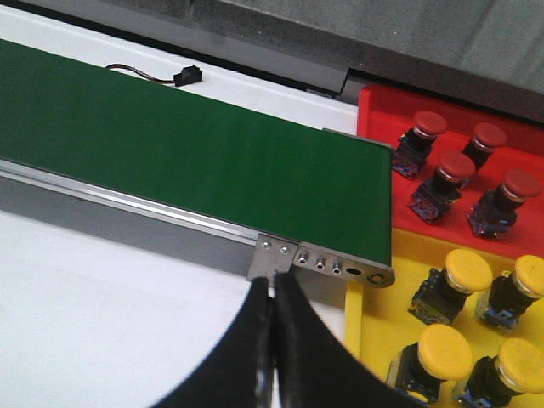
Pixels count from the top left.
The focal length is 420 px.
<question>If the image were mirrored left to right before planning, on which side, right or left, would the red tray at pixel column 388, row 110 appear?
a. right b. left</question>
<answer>b. left</answer>
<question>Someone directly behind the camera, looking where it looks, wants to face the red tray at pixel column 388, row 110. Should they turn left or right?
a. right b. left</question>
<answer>a. right</answer>
